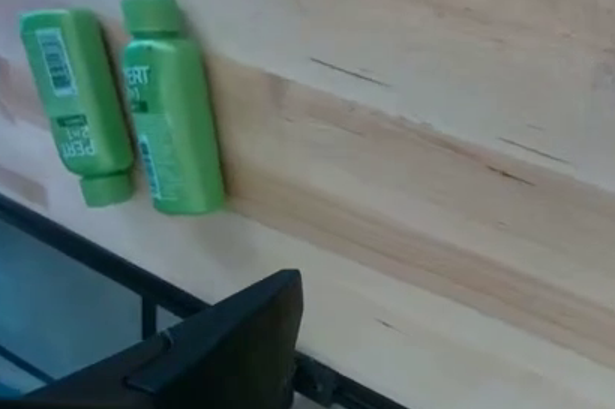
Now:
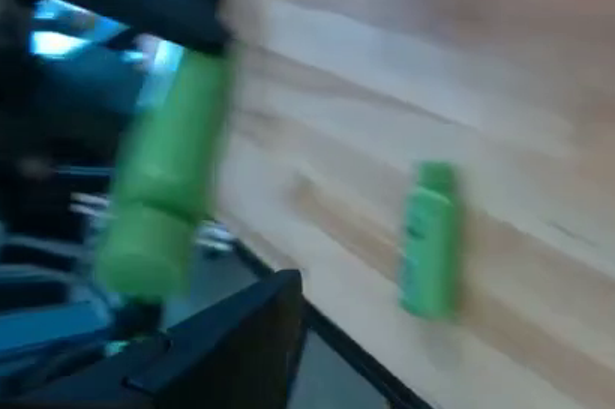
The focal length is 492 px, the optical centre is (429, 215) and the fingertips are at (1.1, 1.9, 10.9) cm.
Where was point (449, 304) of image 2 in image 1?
[223, 194]
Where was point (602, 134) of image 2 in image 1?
out of view
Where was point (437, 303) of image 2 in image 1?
[209, 196]
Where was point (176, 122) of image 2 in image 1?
out of view
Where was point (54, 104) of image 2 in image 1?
out of view
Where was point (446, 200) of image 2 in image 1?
[177, 50]
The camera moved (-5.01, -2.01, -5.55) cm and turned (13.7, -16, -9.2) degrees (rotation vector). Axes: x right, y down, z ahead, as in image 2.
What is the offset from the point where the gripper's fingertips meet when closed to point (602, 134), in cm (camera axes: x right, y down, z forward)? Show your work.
In image 1: out of view, so can't triangulate
Depth by eye ≈ 26.2 cm
Right of the camera = (x - centre x) · depth / focal length = (602 - 429) · 26.2 / 492 = 9.2 cm
Down from the camera = (y - centre y) · depth / focal length = (134 - 215) · 26.2 / 492 = -4.3 cm
Offset = (right, down, depth) - fingertips = (9.2, -4.3, 26.2) - (1.1, 1.9, 10.9) = (8.1, -6.2, 15.3) cm
Between the fingers? no
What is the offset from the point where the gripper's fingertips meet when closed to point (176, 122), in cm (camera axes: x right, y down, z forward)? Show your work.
In image 1: out of view, so can't triangulate
Depth by eye ≈ 13.9 cm
Right of the camera = (x - centre x) · depth / focal length = (176 - 429) · 13.9 / 492 = -7.1 cm
Down from the camera = (y - centre y) · depth / focal length = (122 - 215) · 13.9 / 492 = -2.6 cm
Offset = (right, down, depth) - fingertips = (-7.1, -2.6, 13.9) - (1.1, 1.9, 10.9) = (-8.2, -4.5, 3.0) cm
Between the fingers? no
